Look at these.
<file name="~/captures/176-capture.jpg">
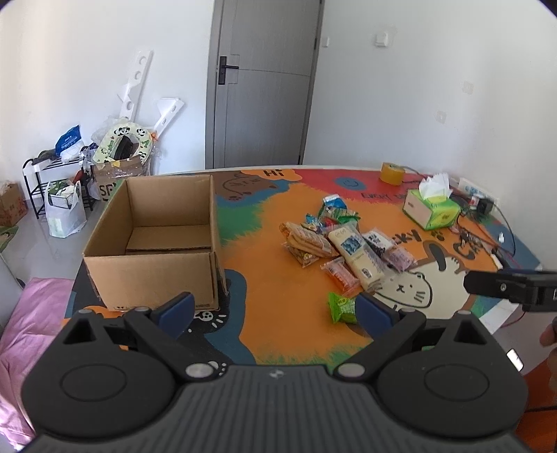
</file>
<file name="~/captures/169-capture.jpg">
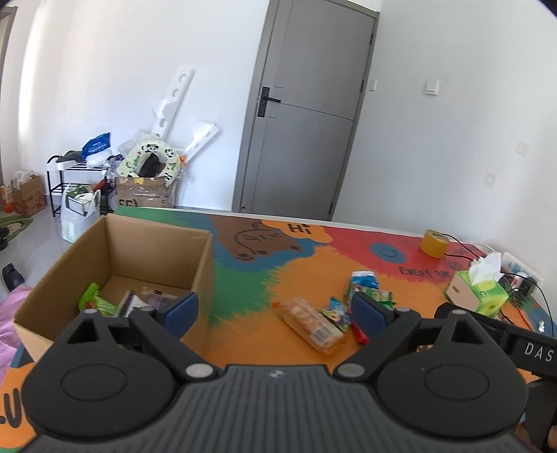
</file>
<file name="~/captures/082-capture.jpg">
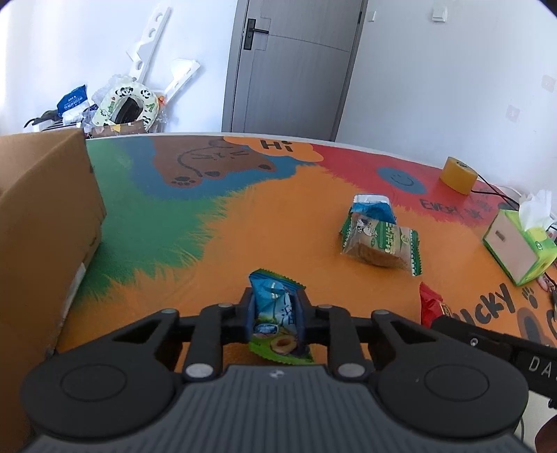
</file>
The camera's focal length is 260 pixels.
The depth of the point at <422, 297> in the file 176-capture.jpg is 364 millimetres.
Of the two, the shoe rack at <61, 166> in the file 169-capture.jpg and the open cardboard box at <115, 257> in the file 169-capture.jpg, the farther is the shoe rack.
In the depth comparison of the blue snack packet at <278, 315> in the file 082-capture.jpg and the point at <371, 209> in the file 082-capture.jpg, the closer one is the blue snack packet at <278, 315> in the file 082-capture.jpg.
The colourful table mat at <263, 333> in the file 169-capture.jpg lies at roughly 309 millimetres from the camera.
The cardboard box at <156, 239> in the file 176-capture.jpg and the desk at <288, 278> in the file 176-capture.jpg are 225 millimetres apart.
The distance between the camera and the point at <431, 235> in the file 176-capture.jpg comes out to 526 millimetres.
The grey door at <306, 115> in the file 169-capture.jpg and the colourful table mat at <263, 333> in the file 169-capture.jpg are 1813 millimetres apart.
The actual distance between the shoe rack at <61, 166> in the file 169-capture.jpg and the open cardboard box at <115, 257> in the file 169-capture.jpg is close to 1887 millimetres.
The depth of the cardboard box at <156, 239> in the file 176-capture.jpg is 400 millimetres.
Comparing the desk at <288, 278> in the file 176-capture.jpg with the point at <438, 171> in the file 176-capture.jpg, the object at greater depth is the point at <438, 171> in the file 176-capture.jpg.
